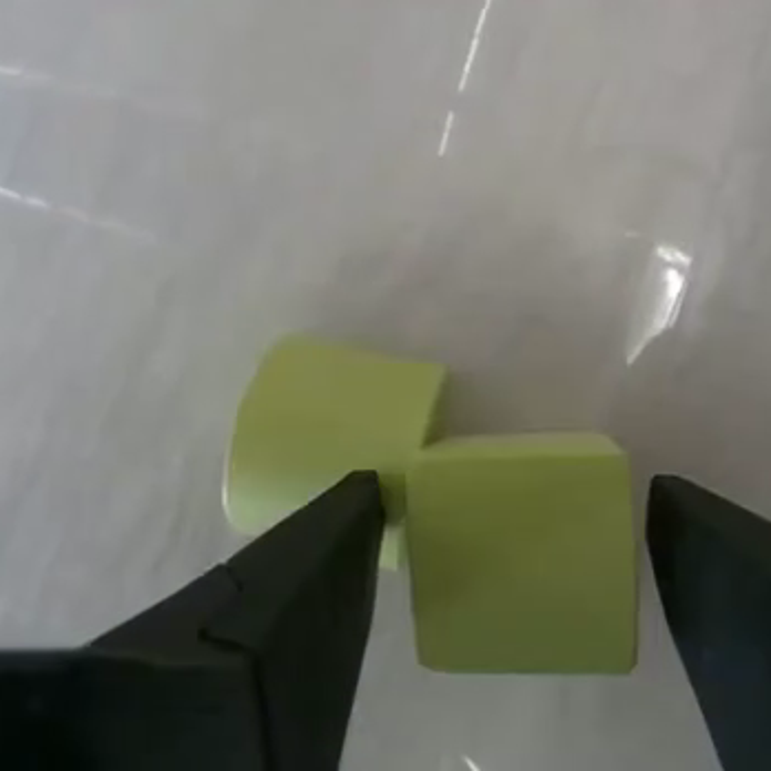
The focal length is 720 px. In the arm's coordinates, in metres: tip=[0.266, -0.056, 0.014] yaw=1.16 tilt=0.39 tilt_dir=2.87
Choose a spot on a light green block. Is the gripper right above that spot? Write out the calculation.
Light green block: at (521, 546)
Spot straight below the gripper: (518, 504)
Offset right in the image ≈ 0.000 m
Offset up in the image ≈ -0.005 m
Image right, in the arm's axes = (cos(yaw), sin(yaw)) = (cos(1.16), sin(1.16)) = (0.399, 0.917)
Image up, in the arm's axes = (-sin(yaw), cos(yaw)) = (-0.917, 0.399)
Move = offset right * image right + offset up * image up = 0.000 * (0.399, 0.917) + (-0.005) * (-0.917, 0.399) = (0.005, -0.002) m
Target = tip + move = (0.266, -0.056) + (0.005, -0.002) = (0.271, -0.058) m
Distance to move = sqrt(0.005^2 + (-0.002)^2) = 0.005 m
Lined up (within 0.02 m)? 0.005 < 0.02, so yes
